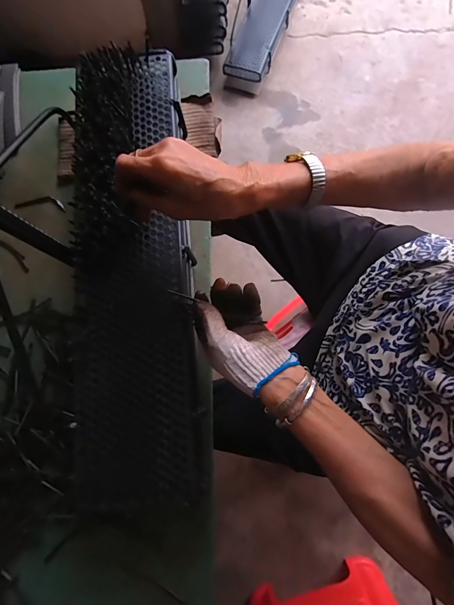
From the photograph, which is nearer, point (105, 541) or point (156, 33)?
point (105, 541)

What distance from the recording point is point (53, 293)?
1.567 ft

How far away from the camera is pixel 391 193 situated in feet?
1.15

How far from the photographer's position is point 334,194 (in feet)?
1.11

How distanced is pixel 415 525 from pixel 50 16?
1714mm

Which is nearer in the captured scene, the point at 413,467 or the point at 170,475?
the point at 413,467

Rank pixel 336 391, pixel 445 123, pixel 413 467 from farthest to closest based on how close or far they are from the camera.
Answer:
1. pixel 445 123
2. pixel 336 391
3. pixel 413 467

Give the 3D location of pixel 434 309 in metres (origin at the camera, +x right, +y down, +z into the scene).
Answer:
(0.190, 0.006, 0.289)

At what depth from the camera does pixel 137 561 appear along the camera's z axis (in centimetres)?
40.8

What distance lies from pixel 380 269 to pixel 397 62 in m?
1.26

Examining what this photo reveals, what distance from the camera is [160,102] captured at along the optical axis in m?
0.45

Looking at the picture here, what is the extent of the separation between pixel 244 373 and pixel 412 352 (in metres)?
0.19

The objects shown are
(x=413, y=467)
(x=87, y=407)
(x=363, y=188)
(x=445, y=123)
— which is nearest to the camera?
(x=413, y=467)

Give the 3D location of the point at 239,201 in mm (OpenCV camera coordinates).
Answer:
(12, -96, 300)

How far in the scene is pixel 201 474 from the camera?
378mm

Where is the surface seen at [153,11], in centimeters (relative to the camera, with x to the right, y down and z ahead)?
(-27.3, -107.8, 116.8)

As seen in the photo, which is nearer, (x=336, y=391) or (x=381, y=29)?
(x=336, y=391)

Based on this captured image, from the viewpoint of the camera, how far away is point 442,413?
27.6 centimetres

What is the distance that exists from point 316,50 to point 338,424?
1.54 metres

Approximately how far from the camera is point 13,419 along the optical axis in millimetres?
429

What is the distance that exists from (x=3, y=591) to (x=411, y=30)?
1994mm

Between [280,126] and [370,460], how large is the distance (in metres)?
1.23

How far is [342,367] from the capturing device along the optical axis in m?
0.42
